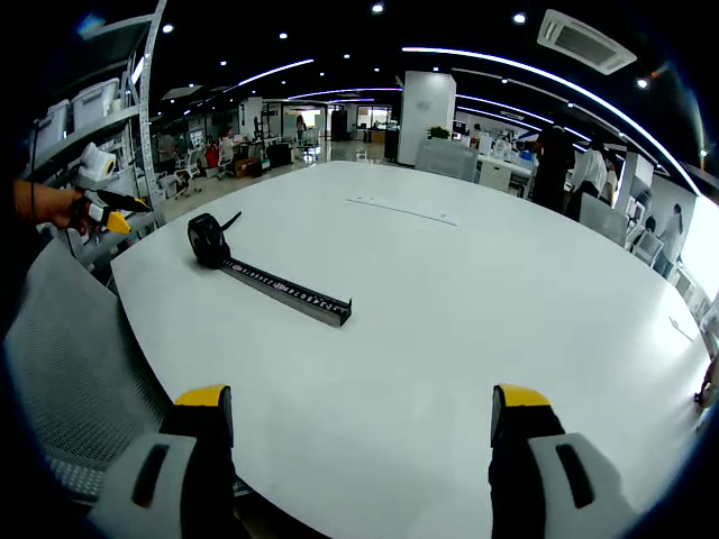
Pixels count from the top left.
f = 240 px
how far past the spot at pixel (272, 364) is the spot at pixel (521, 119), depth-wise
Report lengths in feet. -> About 12.5 ft.
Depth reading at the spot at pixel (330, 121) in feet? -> About 16.1 ft.
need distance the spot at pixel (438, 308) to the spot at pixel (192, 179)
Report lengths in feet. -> About 16.2 ft.
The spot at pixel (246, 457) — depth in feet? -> About 0.4 ft.
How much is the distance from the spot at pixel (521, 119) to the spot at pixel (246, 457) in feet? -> About 23.1 ft.
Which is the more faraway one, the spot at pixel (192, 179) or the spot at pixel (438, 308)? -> The spot at pixel (192, 179).
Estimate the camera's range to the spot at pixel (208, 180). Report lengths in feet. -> About 12.4 ft.
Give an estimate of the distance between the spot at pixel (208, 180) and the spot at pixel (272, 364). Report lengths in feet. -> About 16.7 ft.
